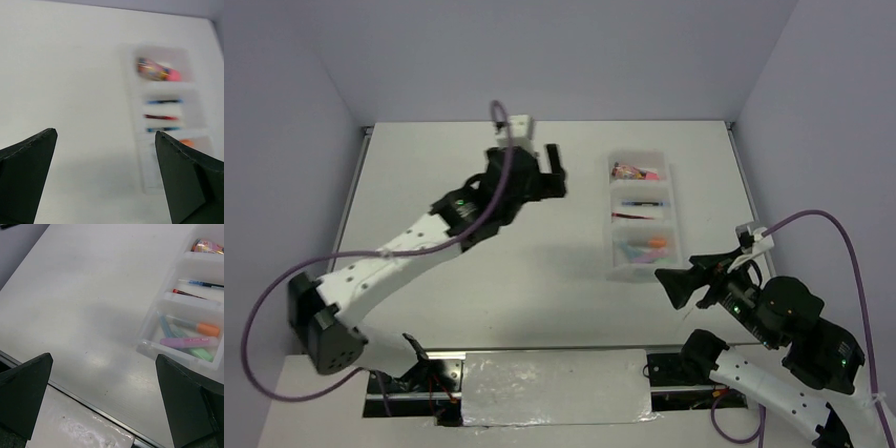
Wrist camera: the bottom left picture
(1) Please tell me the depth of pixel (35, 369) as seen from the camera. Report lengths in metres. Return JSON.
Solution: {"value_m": 0.119}
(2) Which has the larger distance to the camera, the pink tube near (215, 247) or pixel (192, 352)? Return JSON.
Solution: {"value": "pink tube near (215, 247)"}
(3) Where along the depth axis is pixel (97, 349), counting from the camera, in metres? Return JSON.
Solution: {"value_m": 0.488}
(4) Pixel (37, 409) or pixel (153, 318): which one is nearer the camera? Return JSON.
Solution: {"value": "pixel (37, 409)"}
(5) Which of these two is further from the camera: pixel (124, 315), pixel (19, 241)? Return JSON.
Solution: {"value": "pixel (19, 241)"}
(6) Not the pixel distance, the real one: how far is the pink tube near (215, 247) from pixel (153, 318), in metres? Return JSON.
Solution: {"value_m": 0.238}
